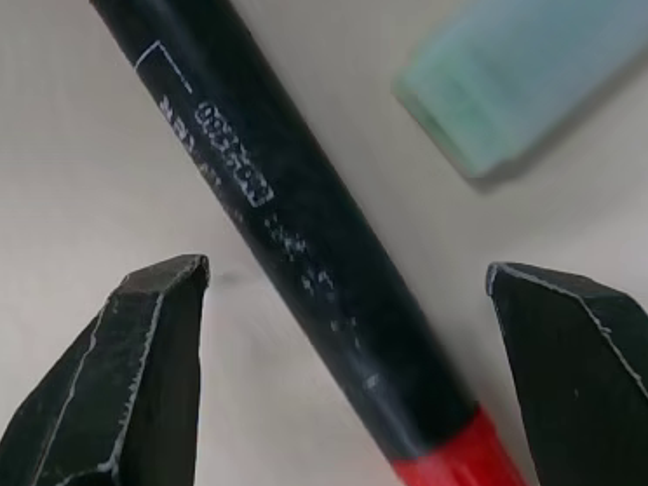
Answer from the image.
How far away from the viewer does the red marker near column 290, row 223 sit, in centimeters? About 10.7 centimeters.
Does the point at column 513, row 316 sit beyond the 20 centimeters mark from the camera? Nope.
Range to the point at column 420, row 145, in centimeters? It's about 12.2 centimeters away.
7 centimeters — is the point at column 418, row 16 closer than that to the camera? Nope.
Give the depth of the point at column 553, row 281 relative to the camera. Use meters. Somewhere near 0.092 meters.
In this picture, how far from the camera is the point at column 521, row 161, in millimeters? Around 124 millimeters.
